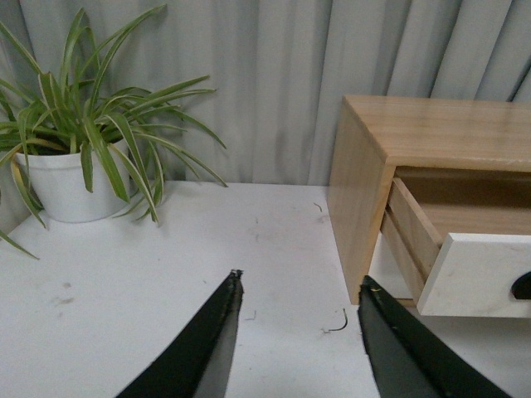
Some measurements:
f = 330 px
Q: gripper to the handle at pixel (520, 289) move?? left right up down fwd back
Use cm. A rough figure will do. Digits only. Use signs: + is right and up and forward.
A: 18, -11, 10
